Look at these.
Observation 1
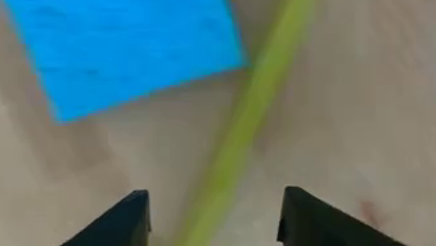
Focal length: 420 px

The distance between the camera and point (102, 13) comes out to 115 millimeters.
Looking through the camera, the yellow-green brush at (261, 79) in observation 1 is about 131 millimeters away.
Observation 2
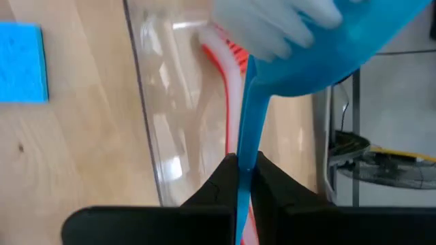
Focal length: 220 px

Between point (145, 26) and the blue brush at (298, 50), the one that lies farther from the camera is point (145, 26).
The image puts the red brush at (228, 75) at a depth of 215 millimeters.
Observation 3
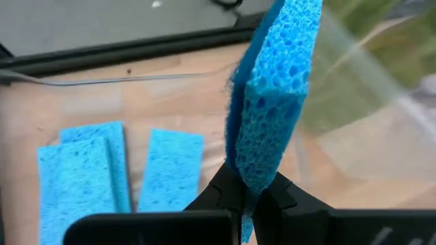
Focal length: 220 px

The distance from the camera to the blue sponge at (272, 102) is 53 millimeters.
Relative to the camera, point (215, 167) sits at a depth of 273 millimeters.
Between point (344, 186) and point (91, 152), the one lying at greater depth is point (344, 186).
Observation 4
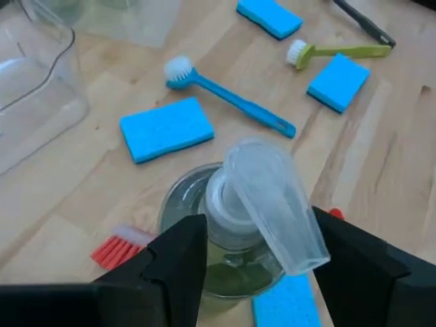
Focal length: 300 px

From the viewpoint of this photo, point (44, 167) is 341 millimeters away.
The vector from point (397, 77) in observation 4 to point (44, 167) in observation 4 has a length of 541 millimeters.
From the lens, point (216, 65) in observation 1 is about 117 millimeters away.
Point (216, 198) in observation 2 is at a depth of 62 millimeters.
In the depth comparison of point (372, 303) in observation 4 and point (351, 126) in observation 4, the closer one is point (372, 303) in observation 4.
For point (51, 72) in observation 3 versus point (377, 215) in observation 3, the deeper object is point (51, 72) in observation 3.
